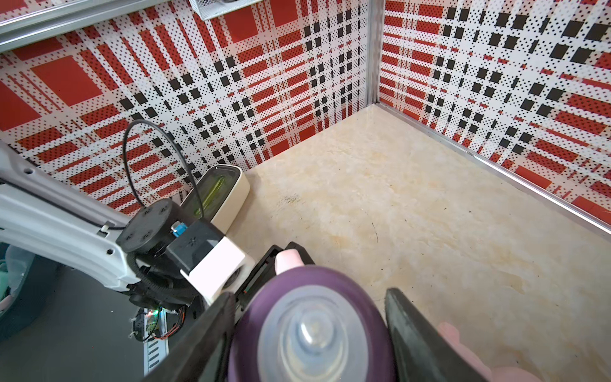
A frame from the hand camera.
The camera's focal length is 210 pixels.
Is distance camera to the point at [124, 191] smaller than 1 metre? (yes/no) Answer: yes
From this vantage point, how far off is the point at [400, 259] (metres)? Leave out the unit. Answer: 0.440
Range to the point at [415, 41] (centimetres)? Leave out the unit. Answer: 60.9
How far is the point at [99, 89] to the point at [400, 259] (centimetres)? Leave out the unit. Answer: 70.4
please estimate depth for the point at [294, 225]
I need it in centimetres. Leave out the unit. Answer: 53.0
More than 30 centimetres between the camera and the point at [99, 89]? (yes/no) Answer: yes
